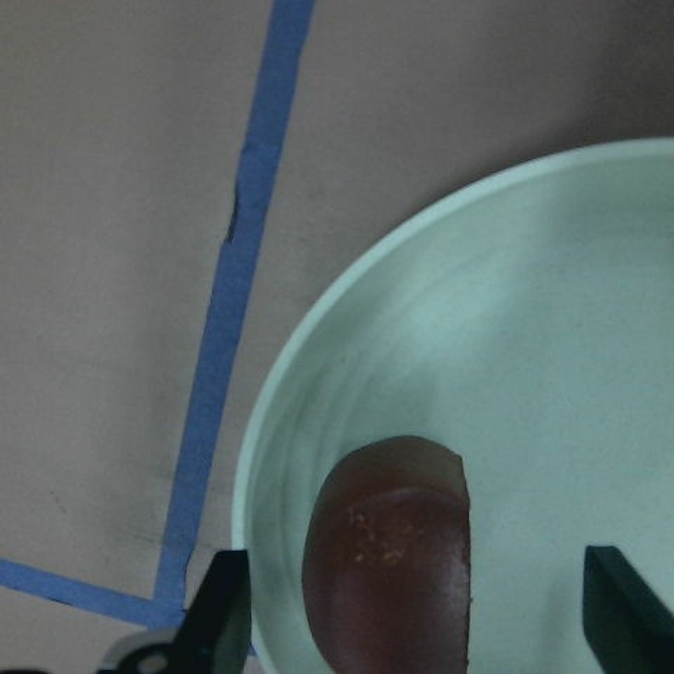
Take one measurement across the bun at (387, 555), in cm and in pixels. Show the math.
True span ≈ 4.0 cm
Opposite edges: (304, 555), (469, 555)
Span in the image = 469 − 304 = 165 px
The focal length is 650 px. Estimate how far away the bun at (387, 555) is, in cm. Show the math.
Distance from the camera = focal length × true span / span in the image = 650 × 4.0 / 165 = 15.8 cm
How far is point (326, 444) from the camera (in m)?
0.177
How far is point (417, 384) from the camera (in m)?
0.174
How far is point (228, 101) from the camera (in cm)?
16.5
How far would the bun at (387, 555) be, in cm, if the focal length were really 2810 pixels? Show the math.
Distance from the camera = focal length × true span / span in the image = 2810 × 4.0 / 165 = 68.1 cm
